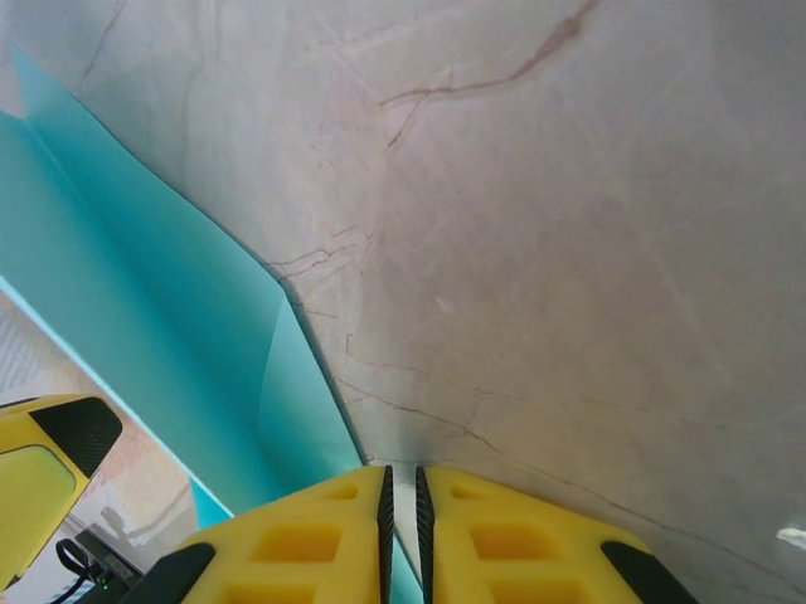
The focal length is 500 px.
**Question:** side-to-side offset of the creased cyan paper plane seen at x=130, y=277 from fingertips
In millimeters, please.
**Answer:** 63 millimeters to the left, roughly.

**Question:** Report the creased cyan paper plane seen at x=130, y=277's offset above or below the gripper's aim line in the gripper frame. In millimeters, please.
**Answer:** Shift 28 millimeters up.

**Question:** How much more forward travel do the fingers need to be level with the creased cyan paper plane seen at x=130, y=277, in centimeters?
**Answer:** About 3.7 centimeters, forward only.

